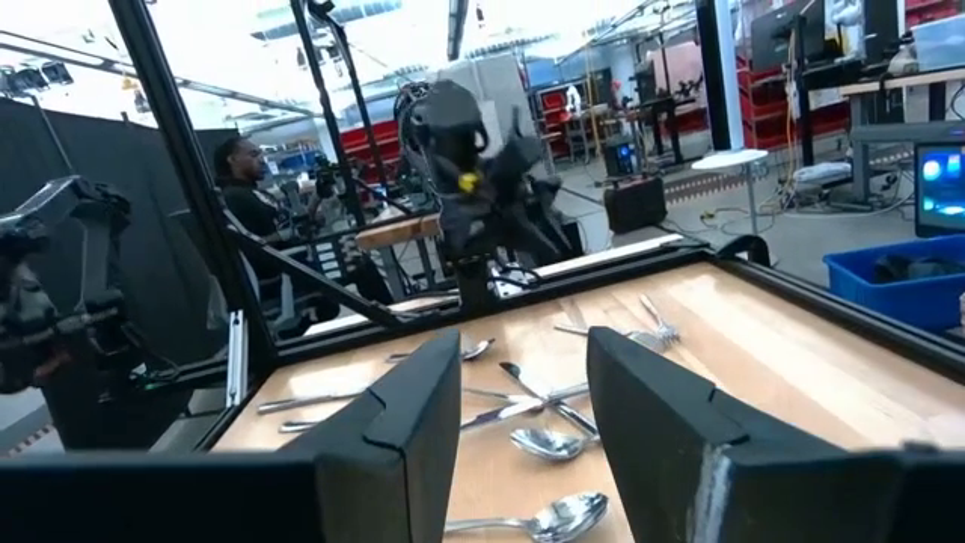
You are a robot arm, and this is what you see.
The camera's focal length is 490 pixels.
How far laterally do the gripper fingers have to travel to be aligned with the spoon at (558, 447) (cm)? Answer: Right 5.4 cm
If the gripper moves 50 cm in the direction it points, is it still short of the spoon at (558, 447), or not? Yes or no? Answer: No
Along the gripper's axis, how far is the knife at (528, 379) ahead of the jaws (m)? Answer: 0.371 m
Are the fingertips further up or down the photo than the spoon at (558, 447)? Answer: Up
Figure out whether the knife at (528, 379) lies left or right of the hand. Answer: Right
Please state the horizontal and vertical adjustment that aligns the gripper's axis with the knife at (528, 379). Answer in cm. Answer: Right 4.2 cm, then down 25.1 cm
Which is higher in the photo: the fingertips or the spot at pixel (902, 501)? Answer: The fingertips
